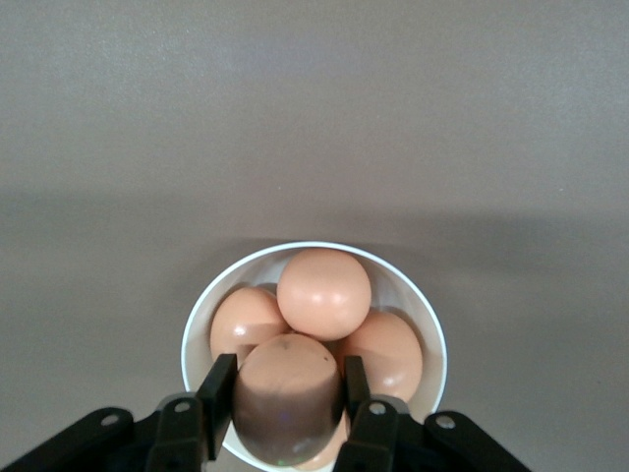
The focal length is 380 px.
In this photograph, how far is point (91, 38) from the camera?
0.180 metres

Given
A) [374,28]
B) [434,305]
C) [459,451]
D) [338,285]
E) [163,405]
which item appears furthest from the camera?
[434,305]

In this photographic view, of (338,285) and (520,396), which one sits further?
(520,396)

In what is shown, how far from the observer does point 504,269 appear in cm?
20.3

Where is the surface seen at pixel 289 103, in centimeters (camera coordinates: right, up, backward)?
(-1.3, 6.5, -18.5)

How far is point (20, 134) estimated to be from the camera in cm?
19.1

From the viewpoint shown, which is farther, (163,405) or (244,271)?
(244,271)

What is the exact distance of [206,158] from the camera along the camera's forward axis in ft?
0.631

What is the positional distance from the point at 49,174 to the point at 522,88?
0.241 metres

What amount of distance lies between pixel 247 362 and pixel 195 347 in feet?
0.141

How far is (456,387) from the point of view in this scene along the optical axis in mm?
220

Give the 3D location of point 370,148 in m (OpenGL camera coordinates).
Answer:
(0.026, 0.044, -0.190)

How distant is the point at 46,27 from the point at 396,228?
196 millimetres

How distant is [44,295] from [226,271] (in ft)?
0.414

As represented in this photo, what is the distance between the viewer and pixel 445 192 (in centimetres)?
19.4

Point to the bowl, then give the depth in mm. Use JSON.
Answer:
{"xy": [197, 324], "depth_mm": 174}

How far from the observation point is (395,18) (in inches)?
6.90

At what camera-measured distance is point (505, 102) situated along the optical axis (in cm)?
18.3

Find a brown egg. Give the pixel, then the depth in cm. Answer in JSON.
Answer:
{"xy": [287, 398], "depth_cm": 13.0}
